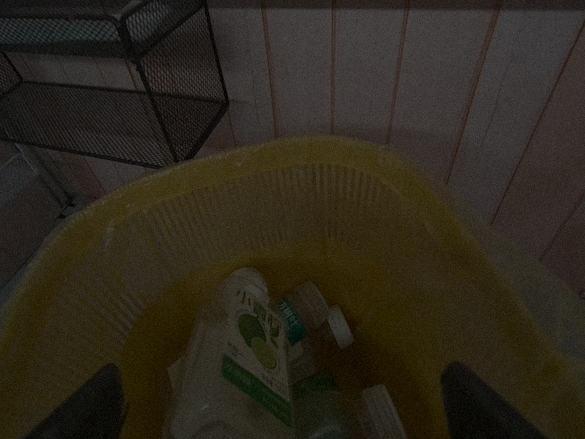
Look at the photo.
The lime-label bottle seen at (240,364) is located 13.1 centimeters from the end effector's fingertips.
